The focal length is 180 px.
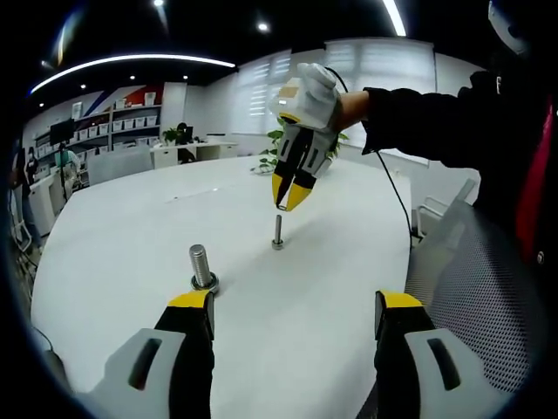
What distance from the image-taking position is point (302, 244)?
1.097 feet

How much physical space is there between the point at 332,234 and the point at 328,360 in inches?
10.65

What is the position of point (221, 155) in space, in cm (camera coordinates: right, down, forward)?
(-119.3, -101.9, 294.2)

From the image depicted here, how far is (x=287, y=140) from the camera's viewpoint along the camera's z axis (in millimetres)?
256

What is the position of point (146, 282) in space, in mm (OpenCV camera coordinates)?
(-199, 94, 186)

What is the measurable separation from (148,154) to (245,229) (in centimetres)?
91.3

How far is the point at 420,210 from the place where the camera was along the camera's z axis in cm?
121.9

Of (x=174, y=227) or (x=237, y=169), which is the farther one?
(x=237, y=169)

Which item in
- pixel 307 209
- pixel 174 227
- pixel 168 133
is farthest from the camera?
pixel 168 133

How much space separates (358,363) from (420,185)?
2.376 meters

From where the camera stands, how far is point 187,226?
0.342 m

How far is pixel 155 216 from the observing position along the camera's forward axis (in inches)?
14.11

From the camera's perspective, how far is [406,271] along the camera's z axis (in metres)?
0.276

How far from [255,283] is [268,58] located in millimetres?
4109

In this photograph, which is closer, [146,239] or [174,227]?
[146,239]

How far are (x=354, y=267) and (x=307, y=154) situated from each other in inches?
7.55

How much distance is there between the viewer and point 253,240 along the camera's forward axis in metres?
0.328

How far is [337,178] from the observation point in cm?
92.9

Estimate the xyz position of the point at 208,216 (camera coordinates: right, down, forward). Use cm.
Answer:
(-18.6, 0.3, 39.7)

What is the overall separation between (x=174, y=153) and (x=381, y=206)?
2.508 m

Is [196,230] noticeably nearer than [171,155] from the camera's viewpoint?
Yes

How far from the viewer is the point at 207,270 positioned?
0.624ft

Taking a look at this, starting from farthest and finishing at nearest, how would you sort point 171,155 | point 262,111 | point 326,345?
1. point 262,111
2. point 171,155
3. point 326,345
